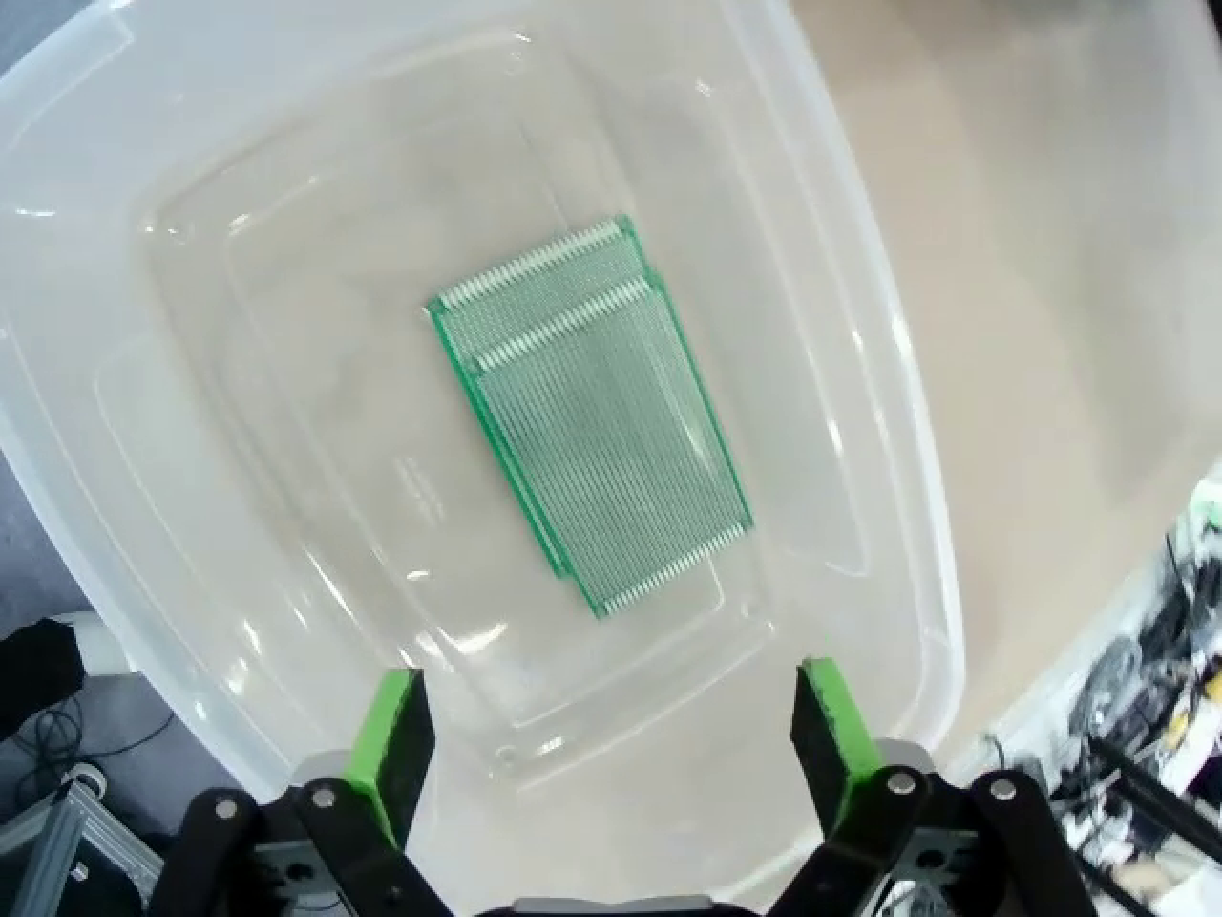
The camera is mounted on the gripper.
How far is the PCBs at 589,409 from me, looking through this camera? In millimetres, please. Looks like 255 mm.
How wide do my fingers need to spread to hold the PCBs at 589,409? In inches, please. Roughly 3.3 in.
